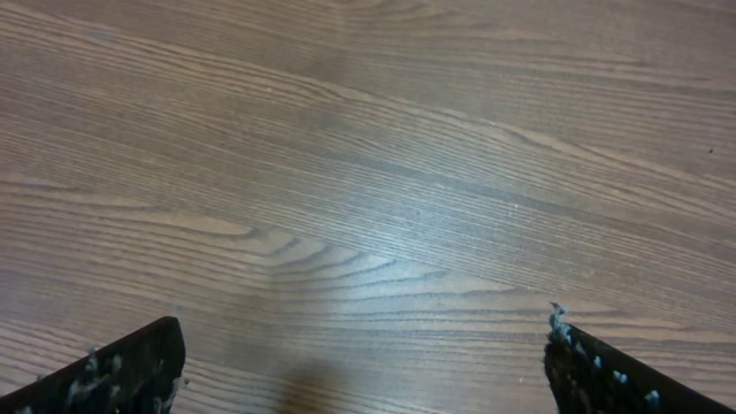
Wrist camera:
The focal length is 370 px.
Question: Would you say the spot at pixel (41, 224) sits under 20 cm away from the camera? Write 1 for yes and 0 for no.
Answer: 0

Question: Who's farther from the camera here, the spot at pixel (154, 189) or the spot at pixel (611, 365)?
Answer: spot at pixel (154, 189)

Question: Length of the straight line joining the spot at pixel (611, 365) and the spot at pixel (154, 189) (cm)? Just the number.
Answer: 36.8

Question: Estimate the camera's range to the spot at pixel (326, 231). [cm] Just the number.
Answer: 34.9

